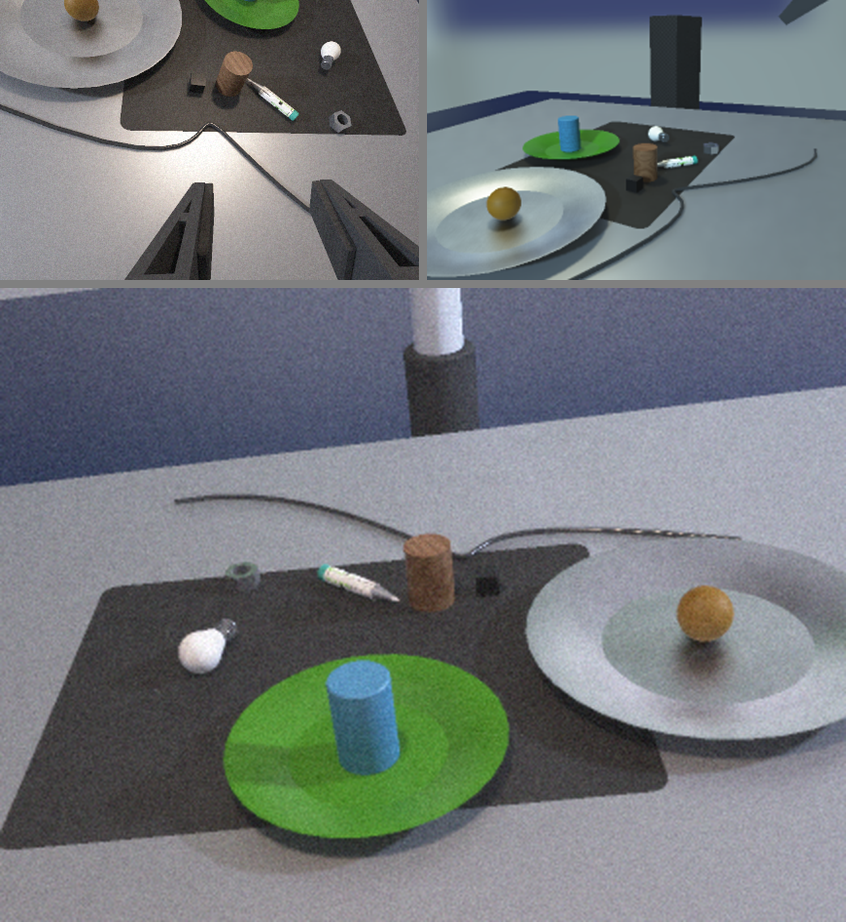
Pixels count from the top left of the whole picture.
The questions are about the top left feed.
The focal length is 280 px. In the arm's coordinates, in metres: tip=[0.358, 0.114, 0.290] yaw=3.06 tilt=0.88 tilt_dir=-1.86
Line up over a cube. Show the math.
Cube: pixel (196, 83)
Going straight down, the gripper lands at: (181, 245)
Offset right in the image: about 0.004 m
Offset up in the image: about 0.181 m
Image right, in the arm's axes = (cos(yaw), sin(yaw)) = (cos(3.06), sin(3.06)) = (-0.997, 0.082)
Image up, in the arm's axes = (-sin(yaw), cos(yaw)) = (-0.082, -0.997)
Move = offset right * image right + offset up * image up = 0.004 * (-0.997, 0.082) + 0.181 * (-0.082, -0.997) = (-0.019, -0.180) m
Target = tip + move = (0.358, 0.114) + (-0.019, -0.180) = (0.339, -0.066) m
Distance to move = sqrt((-0.019)^2 + (-0.180)^2) = 0.181 m
Lined up already (within 0.02 m)? 0.181 >= 0.02, so no
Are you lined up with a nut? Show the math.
Nut: pixel (342, 119)
Going straight down, the gripper lands at: (181, 245)
Offset right in the image: about 0.219 m
Offset up in the image: about 0.159 m
Image right, in the arm's axes = (cos(yaw), sin(yaw)) = (cos(3.06), sin(3.06)) = (-0.997, 0.082)
Image up, in the arm's axes = (-sin(yaw), cos(yaw)) = (-0.082, -0.997)
Move = offset right * image right + offset up * image up = 0.219 * (-0.997, 0.082) + 0.159 * (-0.082, -0.997) = (-0.231, -0.141) m
Target = tip + move = (0.358, 0.114) + (-0.231, -0.141) = (0.127, -0.027) m
Distance to move = sqrt((-0.231)^2 + (-0.141)^2) = 0.271 m
Lined up (within 0.02 m)? 0.271 >= 0.02, so no
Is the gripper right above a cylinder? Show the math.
Cylinder: pixel (233, 73)
Going straight down, the gripper lands at: (181, 245)
Offset right in the image: about 0.044 m
Offset up in the image: about 0.179 m
Image right, in the arm's axes = (cos(yaw), sin(yaw)) = (cos(3.06), sin(3.06)) = (-0.997, 0.082)
Image up, in the arm's axes = (-sin(yaw), cos(yaw)) = (-0.082, -0.997)
Move = offset right * image right + offset up * image up = 0.044 * (-0.997, 0.082) + 0.179 * (-0.082, -0.997) = (-0.059, -0.175) m
Target = tip + move = (0.358, 0.114) + (-0.059, -0.175) = (0.299, -0.061) m
Distance to move = sqrt((-0.059)^2 + (-0.175)^2) = 0.185 m
Lined up (within 0.02 m)? 0.185 >= 0.02, so no
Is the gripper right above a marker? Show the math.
Marker: pixel (275, 100)
Going straight down, the gripper lands at: (181, 245)
Offset right in the image: about 0.113 m
Offset up in the image: about 0.173 m
Image right, in the arm's axes = (cos(yaw), sin(yaw)) = (cos(3.06), sin(3.06)) = (-0.997, 0.082)
Image up, in the arm's axes = (-sin(yaw), cos(yaw)) = (-0.082, -0.997)
Move = offset right * image right + offset up * image up = 0.113 * (-0.997, 0.082) + 0.173 * (-0.082, -0.997) = (-0.127, -0.163) m
Target = tip + move = (0.358, 0.114) + (-0.127, -0.163) = (0.231, -0.049) m
Distance to move = sqrt((-0.127)^2 + (-0.163)^2) = 0.207 m
Lined up (within 0.02 m)? 0.207 >= 0.02, so no
